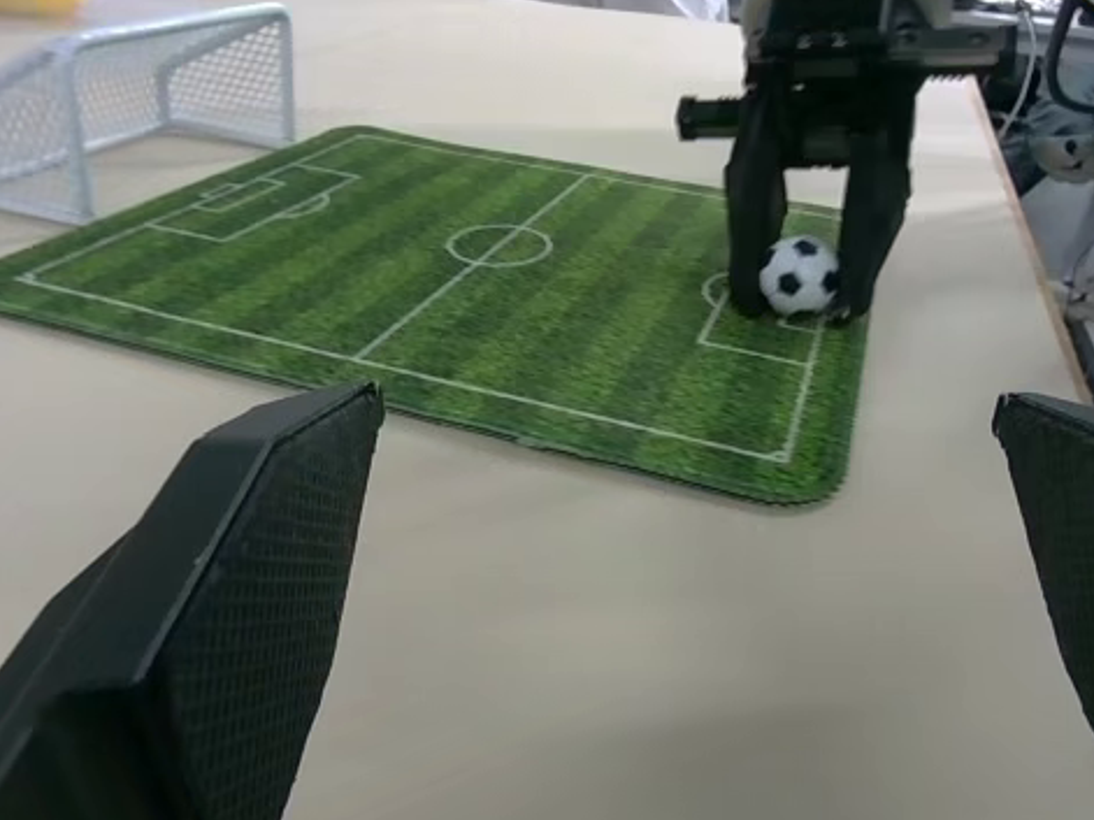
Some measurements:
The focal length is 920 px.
1. From this photo, how wide is the soccer ball located at x=800, y=265? I need it in mm. No need to be exact. Just the number.
22
